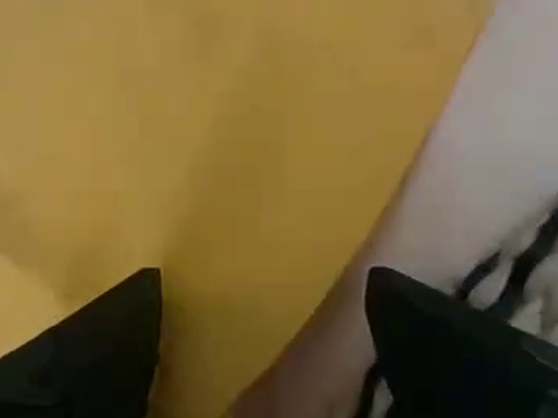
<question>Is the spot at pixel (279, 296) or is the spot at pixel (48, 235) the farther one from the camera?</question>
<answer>Between the spot at pixel (279, 296) and the spot at pixel (48, 235), the more distant from the lens is the spot at pixel (48, 235).</answer>
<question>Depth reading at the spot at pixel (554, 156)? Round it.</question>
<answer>Judging by eye, the spot at pixel (554, 156) is 0.11 meters from the camera.</answer>
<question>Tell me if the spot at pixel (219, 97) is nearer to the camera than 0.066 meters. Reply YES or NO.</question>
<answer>NO.</answer>
